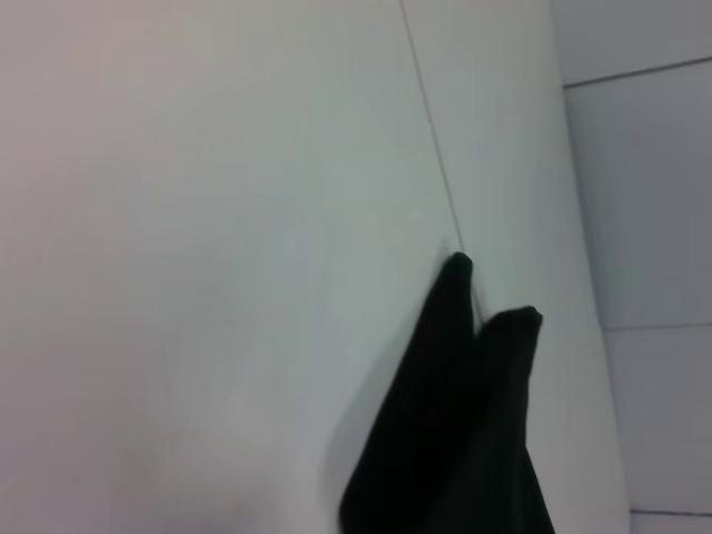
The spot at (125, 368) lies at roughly 5.5 inches from the camera.
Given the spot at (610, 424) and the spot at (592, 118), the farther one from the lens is the spot at (610, 424).
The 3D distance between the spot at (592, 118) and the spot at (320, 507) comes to 32.3 inches.
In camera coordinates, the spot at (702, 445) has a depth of 43.8 inches.
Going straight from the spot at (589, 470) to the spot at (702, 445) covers 17.2 inches.
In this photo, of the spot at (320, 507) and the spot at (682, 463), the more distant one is the spot at (682, 463).
